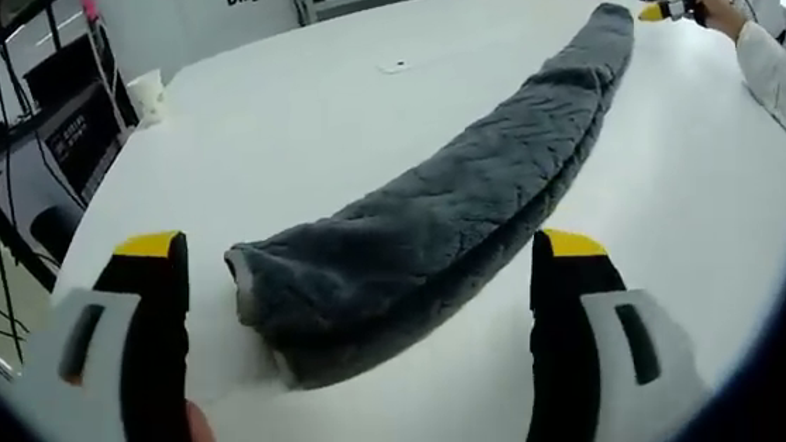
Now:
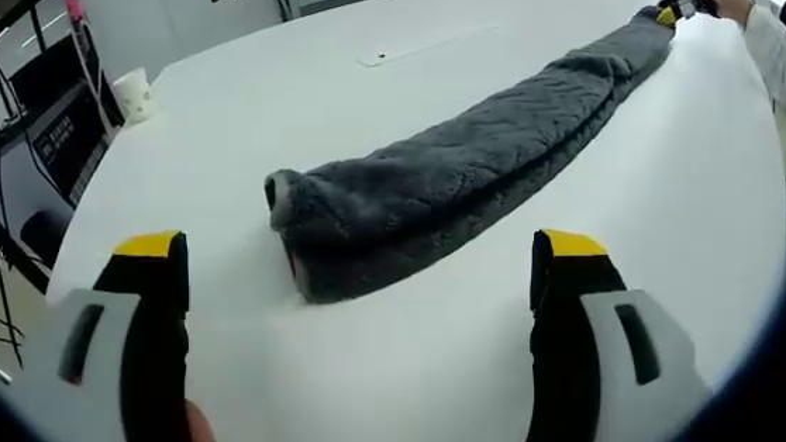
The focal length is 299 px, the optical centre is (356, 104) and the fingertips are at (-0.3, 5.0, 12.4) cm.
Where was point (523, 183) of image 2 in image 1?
[525, 227]
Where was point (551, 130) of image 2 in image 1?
[548, 160]
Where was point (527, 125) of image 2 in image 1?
[521, 158]
